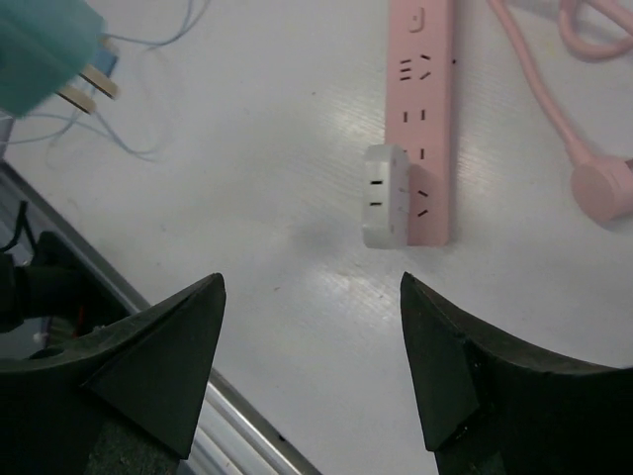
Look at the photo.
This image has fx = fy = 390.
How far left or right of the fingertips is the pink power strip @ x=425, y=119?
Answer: 3.0 inches to the right.
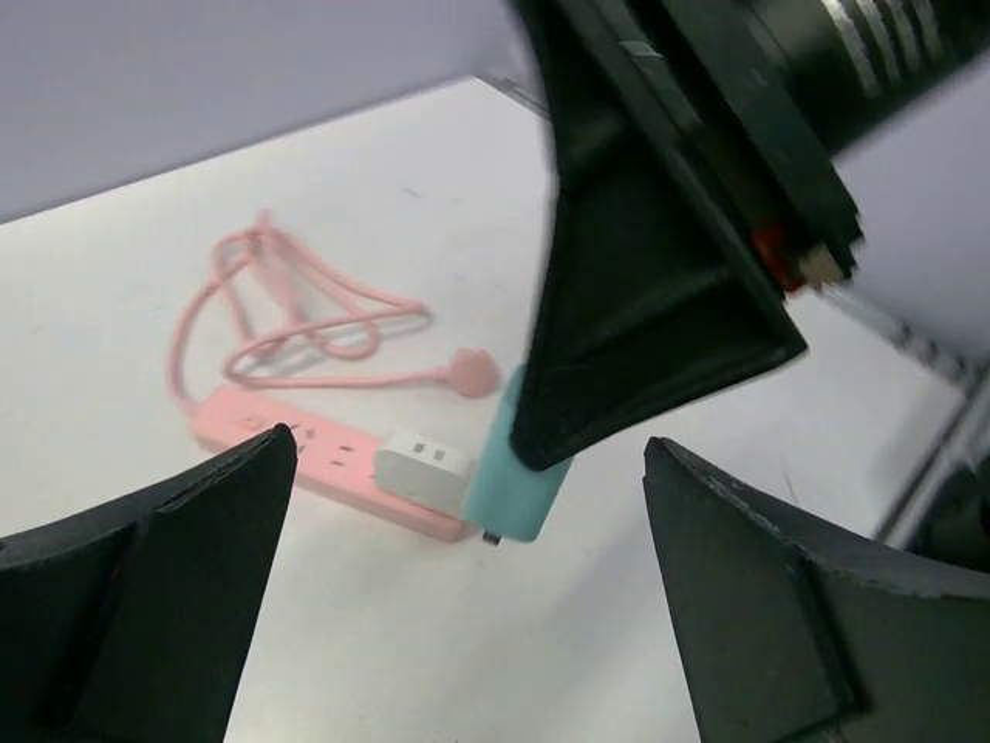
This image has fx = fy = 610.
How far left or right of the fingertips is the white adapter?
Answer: 1.5 inches to the left.
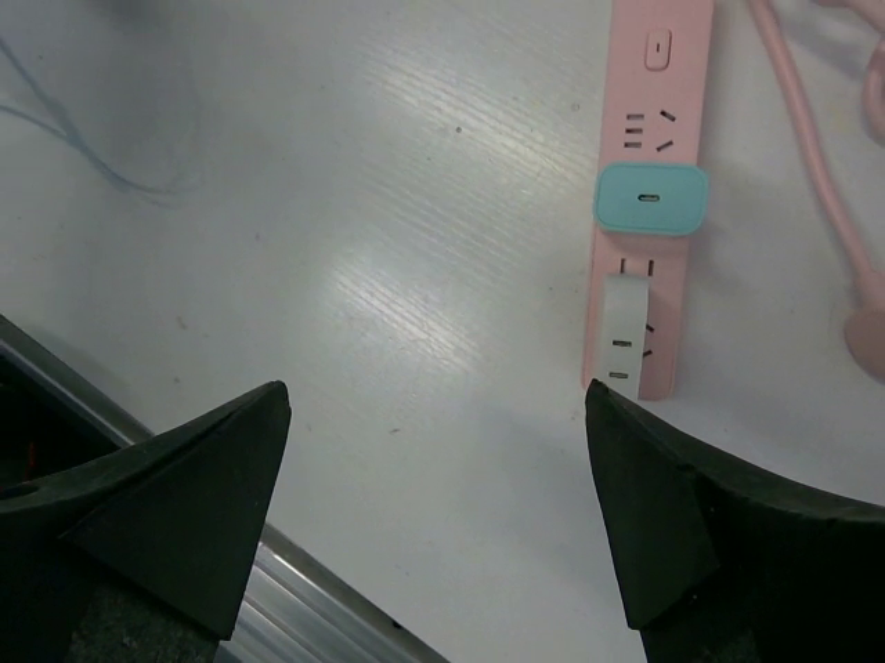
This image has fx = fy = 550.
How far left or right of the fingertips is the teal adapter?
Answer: 3.3 inches to the right.
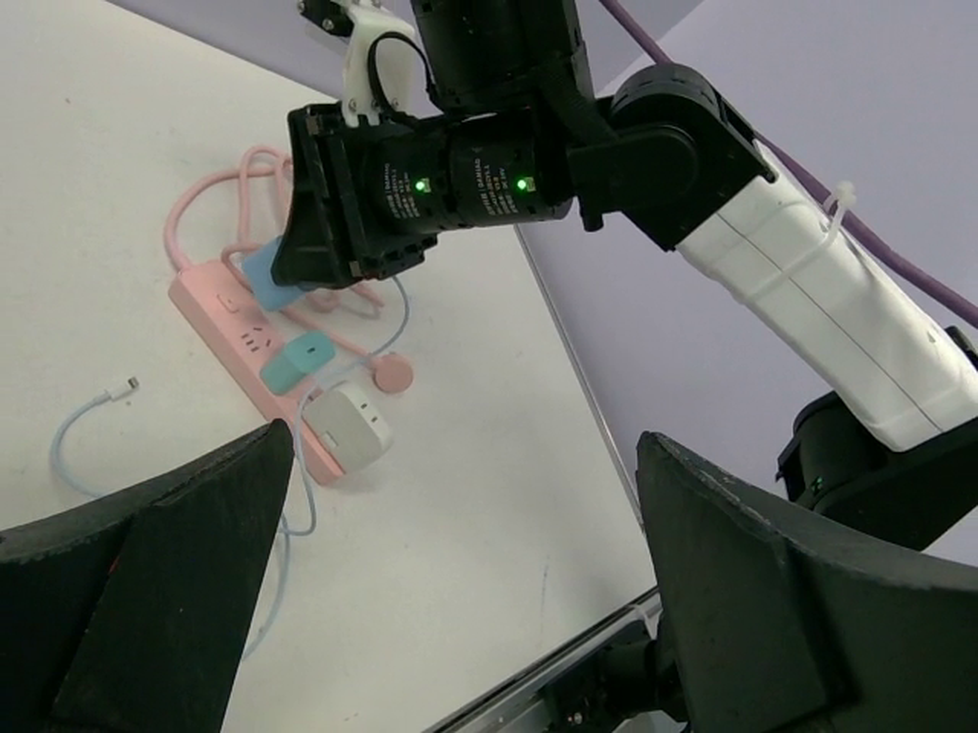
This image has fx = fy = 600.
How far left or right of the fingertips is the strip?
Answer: 7.9 inches to the left.
